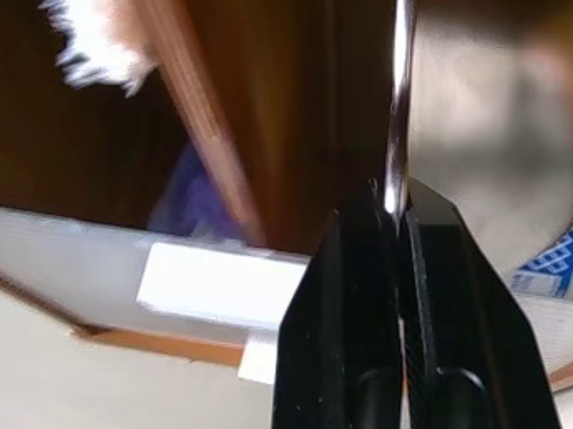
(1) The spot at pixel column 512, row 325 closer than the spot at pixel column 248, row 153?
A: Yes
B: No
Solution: A
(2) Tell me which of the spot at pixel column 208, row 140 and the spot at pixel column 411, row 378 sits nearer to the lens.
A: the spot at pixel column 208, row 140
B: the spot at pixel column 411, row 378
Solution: B
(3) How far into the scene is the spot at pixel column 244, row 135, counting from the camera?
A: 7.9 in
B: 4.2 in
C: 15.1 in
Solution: A
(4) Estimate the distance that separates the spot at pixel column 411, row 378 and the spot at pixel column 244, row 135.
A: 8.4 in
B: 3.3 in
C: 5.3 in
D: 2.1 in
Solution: C
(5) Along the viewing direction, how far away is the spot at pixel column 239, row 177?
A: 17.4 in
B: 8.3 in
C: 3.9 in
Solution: B
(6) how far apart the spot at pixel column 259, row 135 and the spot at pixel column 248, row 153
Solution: 0.5 in
